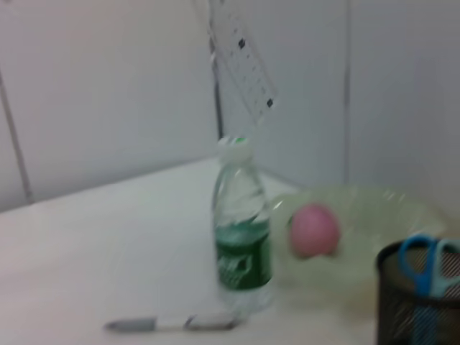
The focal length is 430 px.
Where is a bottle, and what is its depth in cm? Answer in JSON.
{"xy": [240, 205], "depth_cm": 43.2}
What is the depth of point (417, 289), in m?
0.356
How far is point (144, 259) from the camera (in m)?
0.590
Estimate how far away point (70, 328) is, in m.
0.464
